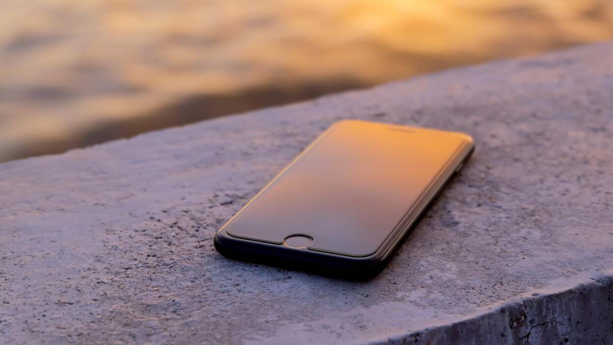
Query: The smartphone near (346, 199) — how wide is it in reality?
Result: 6.2cm
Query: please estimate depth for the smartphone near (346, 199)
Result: 40.9cm
